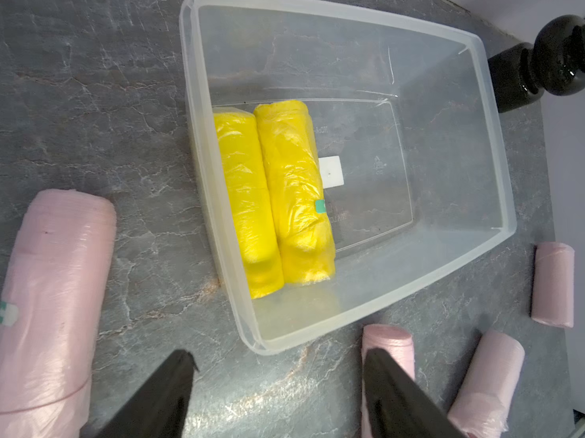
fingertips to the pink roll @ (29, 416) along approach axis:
0.5 in
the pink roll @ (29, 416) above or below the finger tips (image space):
below
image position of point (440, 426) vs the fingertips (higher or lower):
lower
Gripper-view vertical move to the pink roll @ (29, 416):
down
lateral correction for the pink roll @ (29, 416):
left
